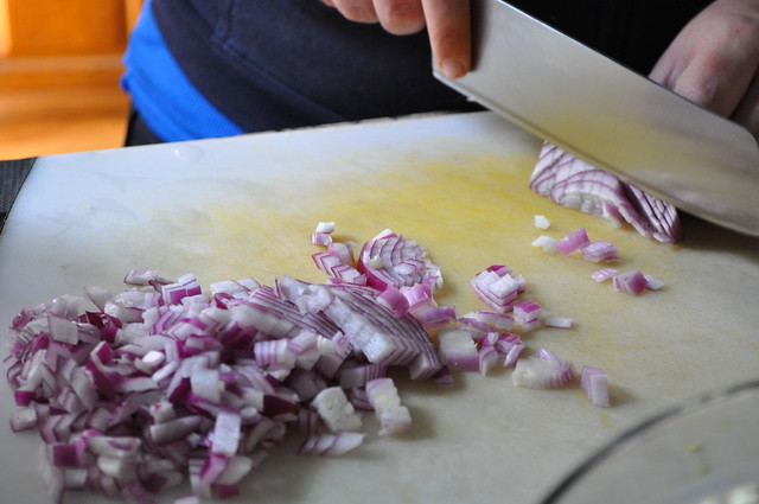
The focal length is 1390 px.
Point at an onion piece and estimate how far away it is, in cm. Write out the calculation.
Location: (601, 195)
Endpoints: (536, 164), (681, 230)
Size in pixels = √((681 − 536)² + (230 − 164)²) = 159 px
True size ≈ 6.0 cm
Depth = focal length × true size / size in pixels = 1390 × 6.0 / 159 = 52.5 cm
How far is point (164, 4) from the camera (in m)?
0.63
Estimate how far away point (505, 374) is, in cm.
43.7
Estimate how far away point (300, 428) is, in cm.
41.3
